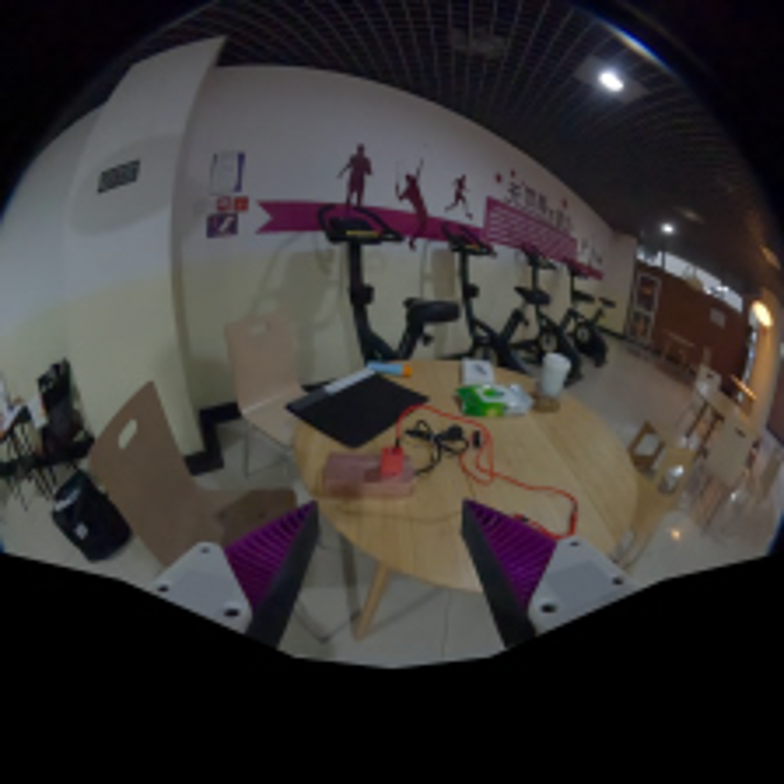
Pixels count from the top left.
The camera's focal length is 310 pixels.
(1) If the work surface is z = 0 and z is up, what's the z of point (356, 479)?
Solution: 3 cm
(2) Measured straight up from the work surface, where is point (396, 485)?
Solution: 3 cm
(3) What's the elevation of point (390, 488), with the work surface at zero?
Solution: 2 cm
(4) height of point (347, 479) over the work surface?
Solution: 3 cm
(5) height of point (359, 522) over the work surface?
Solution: 0 cm
